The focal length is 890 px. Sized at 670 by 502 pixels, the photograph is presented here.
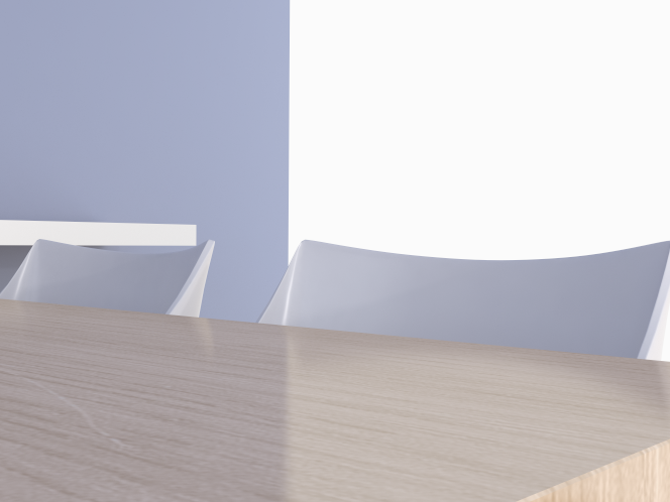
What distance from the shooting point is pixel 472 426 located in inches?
13.6

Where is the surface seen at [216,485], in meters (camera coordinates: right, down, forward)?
(-0.03, 0.07, 0.26)

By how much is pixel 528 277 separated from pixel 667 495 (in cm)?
61

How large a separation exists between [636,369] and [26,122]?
2482mm

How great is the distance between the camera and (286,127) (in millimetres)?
3565

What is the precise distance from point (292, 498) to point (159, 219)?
114 inches

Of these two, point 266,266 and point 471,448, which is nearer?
point 471,448

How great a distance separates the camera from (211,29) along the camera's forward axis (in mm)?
3257

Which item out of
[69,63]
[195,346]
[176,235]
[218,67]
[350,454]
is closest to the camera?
[350,454]

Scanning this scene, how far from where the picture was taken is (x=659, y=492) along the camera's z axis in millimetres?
321

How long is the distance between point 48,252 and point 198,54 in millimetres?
1908

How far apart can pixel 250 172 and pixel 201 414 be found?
3090 mm

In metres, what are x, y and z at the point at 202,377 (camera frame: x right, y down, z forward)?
(-0.07, 0.07, 0.46)

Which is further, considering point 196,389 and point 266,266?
point 266,266

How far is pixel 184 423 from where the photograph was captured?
1.12 ft

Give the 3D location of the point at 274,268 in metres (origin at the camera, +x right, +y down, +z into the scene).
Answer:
(-0.24, 0.07, 3.52)

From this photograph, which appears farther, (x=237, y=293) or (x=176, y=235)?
(x=237, y=293)

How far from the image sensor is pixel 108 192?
2.92 metres

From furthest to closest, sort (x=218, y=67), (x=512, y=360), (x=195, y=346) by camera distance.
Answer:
(x=218, y=67)
(x=195, y=346)
(x=512, y=360)

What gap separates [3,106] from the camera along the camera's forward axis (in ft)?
8.62

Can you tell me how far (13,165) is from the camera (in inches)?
104

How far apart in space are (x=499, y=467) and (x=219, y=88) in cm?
312

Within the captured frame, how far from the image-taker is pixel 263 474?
27 centimetres
